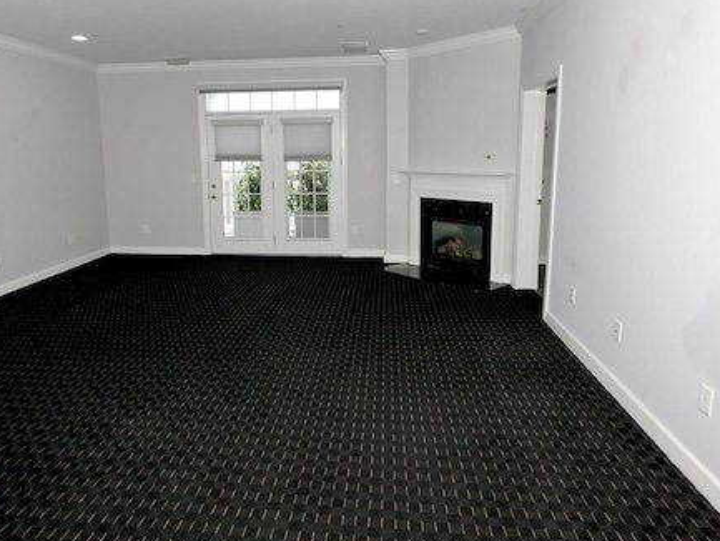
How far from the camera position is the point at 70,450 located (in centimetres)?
314

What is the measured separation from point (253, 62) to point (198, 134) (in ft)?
4.10

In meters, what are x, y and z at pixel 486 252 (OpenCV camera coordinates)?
(1.37, -0.20, 6.98)

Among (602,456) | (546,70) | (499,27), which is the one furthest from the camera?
(499,27)

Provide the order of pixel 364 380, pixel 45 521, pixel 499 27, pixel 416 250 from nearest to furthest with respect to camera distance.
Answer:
pixel 45 521 < pixel 364 380 < pixel 499 27 < pixel 416 250

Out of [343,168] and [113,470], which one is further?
[343,168]

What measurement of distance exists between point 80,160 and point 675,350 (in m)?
7.43

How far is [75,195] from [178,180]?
56.3 inches

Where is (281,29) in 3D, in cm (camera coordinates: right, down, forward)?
(-78, -239, 627)

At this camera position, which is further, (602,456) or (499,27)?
(499,27)

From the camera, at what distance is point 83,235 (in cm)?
824

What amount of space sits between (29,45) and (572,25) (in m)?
5.60

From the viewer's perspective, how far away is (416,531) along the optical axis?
253 cm

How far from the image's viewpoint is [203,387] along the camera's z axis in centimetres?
399

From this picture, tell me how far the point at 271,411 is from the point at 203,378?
28.8 inches

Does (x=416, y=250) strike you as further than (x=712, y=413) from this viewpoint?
Yes

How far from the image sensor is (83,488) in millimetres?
2787

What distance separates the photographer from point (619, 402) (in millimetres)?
3790

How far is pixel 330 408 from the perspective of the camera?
3.71 metres

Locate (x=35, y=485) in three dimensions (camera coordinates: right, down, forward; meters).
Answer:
(-1.49, 0.98, 2.80)

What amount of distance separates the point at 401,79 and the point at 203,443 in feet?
19.5

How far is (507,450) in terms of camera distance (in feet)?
10.5

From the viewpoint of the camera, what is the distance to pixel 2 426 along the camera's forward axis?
338cm
